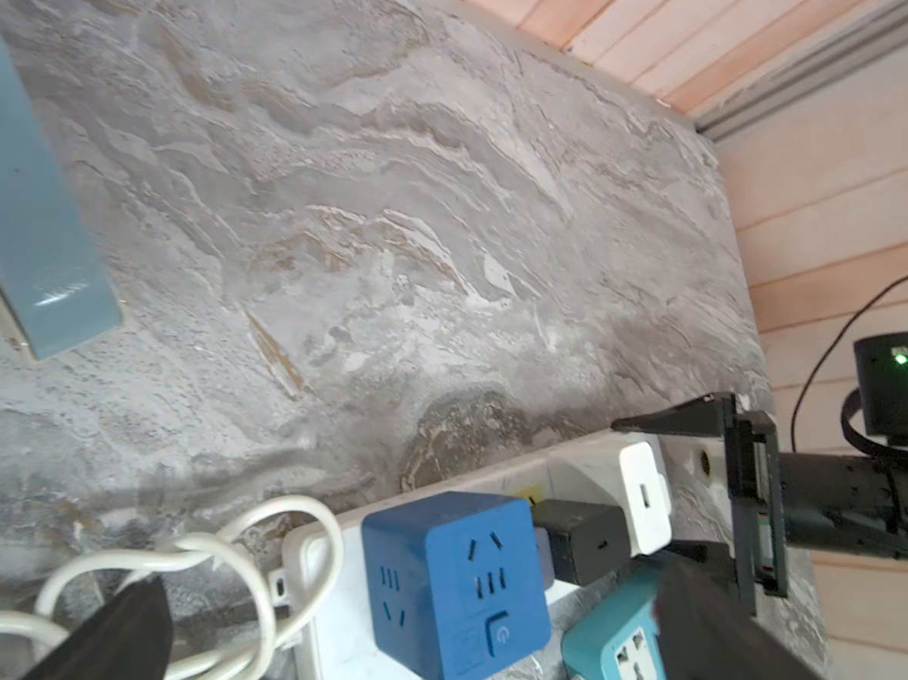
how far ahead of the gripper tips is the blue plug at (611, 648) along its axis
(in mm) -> 138 mm
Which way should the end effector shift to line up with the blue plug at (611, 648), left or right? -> right
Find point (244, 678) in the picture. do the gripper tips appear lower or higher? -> higher
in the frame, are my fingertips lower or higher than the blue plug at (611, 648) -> higher
